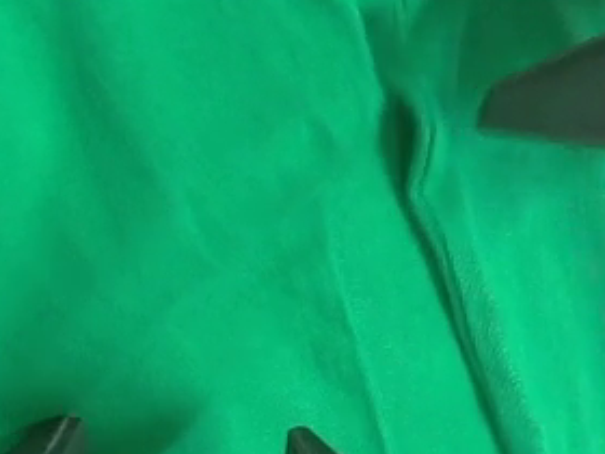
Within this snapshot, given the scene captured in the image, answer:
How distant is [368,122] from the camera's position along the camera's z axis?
0.19m

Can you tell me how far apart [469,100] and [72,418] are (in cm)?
12.0

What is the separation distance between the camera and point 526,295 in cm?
23.4

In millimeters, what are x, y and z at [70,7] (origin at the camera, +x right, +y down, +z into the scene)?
(-38, -35, 138)

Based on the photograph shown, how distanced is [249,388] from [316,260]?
3.1 centimetres

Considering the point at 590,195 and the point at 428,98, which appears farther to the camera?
the point at 590,195

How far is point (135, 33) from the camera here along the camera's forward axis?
5.75 inches

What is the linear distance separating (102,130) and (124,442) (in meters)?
0.06

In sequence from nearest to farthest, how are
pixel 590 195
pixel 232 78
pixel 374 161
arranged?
pixel 232 78 < pixel 374 161 < pixel 590 195

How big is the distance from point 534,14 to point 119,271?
4.76 inches

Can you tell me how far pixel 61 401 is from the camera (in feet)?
0.47

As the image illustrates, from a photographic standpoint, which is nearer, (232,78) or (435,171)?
(232,78)

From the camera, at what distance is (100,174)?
0.15 m

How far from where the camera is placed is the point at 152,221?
152 mm

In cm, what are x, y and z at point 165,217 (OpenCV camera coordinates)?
(-2.5, -0.2, 15.4)

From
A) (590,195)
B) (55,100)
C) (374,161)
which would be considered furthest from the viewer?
(590,195)

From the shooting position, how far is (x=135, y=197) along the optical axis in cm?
15.0

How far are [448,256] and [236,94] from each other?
73mm

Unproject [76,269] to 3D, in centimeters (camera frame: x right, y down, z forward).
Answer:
(-3.9, 0.7, 14.4)

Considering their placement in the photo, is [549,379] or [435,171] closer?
[435,171]

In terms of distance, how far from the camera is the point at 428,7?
195 millimetres

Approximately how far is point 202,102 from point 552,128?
0.224 feet

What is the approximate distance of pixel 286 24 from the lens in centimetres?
16.7
